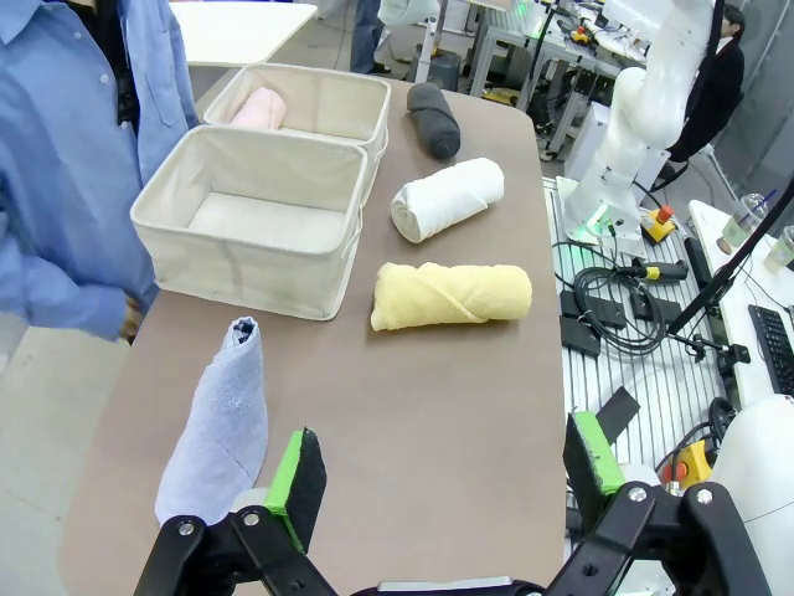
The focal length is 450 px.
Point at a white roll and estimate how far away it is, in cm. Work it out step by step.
Location: (431, 204)
Endpoints: (436, 173), (460, 221)
Apparent span = √((460 − 436)² + (221 − 173)²) = 54 px
Actual span ≈ 8.7 cm
Depth = focal length × actual span ÷ apparent span = 450 × 8.7 ÷ 54 = 72.5 cm
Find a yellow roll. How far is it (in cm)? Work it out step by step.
Location: (431, 294)
Endpoints: (375, 296), (531, 296)
Apparent span = 531 − 375 = 156 px
Actual span ≈ 21.6 cm
Depth = focal length × actual span ÷ apparent span = 450 × 21.6 ÷ 156 = 62.3 cm
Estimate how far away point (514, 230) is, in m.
0.78
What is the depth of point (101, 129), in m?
0.49
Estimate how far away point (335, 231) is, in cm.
69.7
